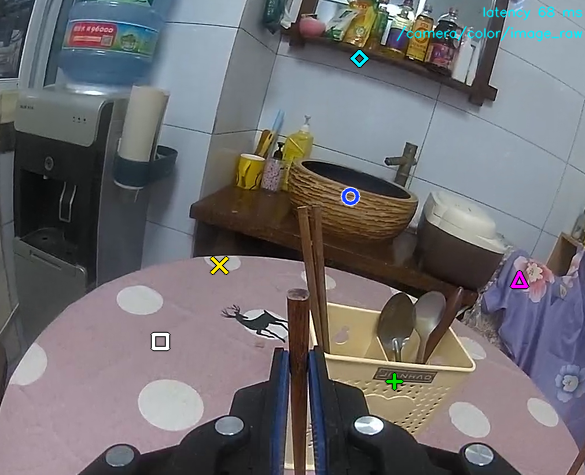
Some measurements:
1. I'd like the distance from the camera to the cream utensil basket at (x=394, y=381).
24.3 cm
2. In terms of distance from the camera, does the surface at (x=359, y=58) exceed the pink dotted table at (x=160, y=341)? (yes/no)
yes
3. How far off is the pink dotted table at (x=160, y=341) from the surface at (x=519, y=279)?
86.8 cm
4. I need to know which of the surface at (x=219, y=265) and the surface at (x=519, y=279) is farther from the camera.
the surface at (x=519, y=279)
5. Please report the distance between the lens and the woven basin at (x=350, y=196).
85.1 cm
